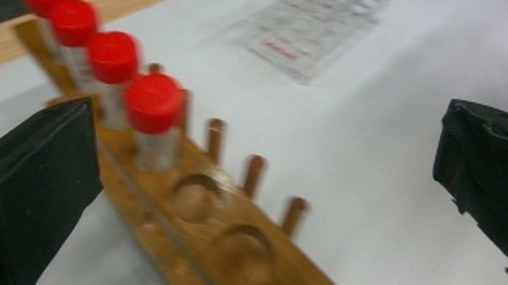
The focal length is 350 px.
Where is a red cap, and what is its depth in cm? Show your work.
Position in the image: (156, 96)
Endpoints: (154, 73), (154, 133)
Apparent size = 133 - 73 = 60 px
Actual size ≈ 2.2 cm
Depth = focal length · actual size / apparent size = 350 · 2.2 / 60 = 12.8 cm
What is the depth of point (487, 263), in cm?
22.5
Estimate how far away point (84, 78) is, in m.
0.17
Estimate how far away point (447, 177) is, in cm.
8.3
